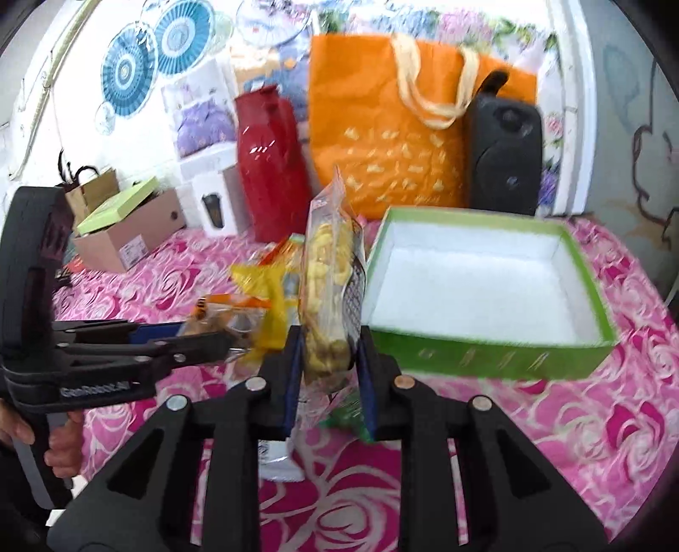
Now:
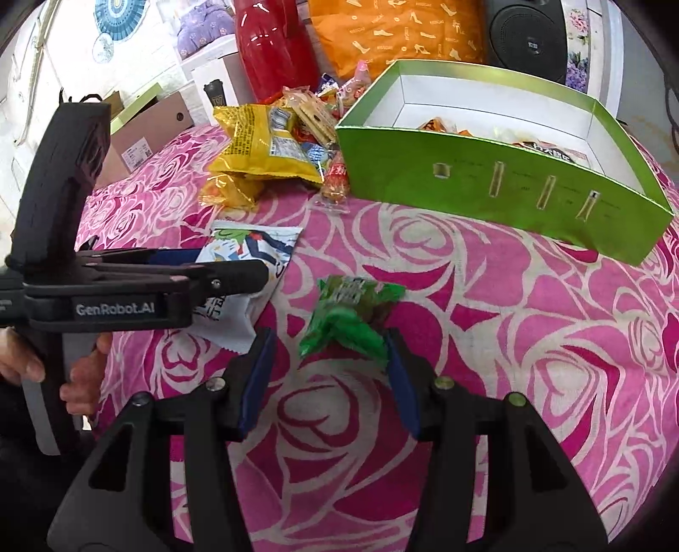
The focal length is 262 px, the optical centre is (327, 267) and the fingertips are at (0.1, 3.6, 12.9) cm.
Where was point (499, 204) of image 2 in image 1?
[468, 367]
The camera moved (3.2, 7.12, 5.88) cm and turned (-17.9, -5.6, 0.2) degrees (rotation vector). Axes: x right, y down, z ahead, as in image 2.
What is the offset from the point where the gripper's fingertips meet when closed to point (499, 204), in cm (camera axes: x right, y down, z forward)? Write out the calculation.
Same point in image 1: (468, 367)
Lens distortion: too large to triangulate
Depth by eye ~ 14.7 cm
Right of the camera ~ 11.8 cm
Down from the camera ~ -4.3 cm
Offset = (right, down, depth) - fingertips = (11.8, -4.3, 14.7) - (0.1, 3.6, 12.9) = (11.7, -7.9, 1.8) cm
Between the fingers? no
